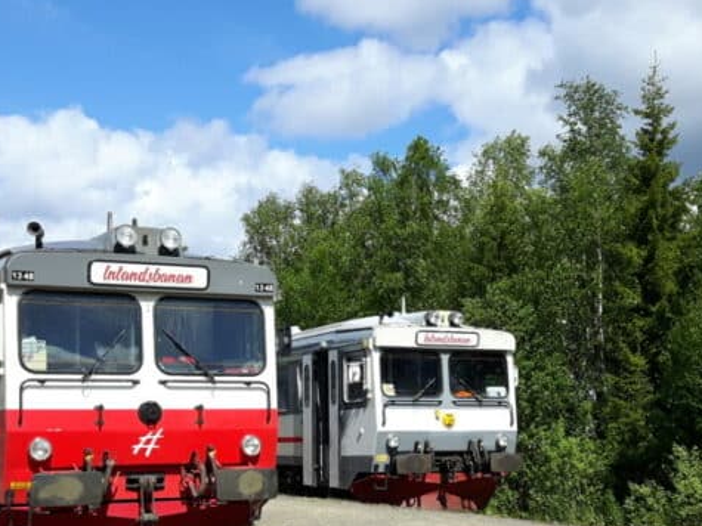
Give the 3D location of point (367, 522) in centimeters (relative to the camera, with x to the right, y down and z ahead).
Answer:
(22, 351, 1571)

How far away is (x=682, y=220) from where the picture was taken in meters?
38.9

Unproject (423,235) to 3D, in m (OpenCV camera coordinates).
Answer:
(3.16, -1.15, 51.47)

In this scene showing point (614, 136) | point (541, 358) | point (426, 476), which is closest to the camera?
point (426, 476)

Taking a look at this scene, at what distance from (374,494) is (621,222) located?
21.8 metres

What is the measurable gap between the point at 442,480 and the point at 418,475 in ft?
2.55

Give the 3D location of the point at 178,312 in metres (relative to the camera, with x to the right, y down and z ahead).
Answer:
(-1.70, 0.50, 11.67)

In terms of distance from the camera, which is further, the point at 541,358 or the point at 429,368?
the point at 541,358

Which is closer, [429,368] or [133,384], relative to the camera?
[133,384]

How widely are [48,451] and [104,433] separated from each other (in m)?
0.57

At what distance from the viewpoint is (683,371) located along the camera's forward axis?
30125 mm

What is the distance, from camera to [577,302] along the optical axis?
3908 cm

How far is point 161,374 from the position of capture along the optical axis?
11.4m

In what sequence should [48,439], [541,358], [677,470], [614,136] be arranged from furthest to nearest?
[614,136] > [541,358] > [677,470] > [48,439]

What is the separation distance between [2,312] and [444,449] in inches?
397

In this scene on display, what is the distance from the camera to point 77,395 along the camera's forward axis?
35.8 ft

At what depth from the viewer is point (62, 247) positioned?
38.0ft

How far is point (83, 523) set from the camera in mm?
10994

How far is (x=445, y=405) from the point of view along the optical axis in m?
19.5

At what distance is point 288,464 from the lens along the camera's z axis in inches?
889

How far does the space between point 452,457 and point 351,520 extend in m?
3.99

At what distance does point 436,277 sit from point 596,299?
972 cm

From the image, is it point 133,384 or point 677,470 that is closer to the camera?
point 133,384
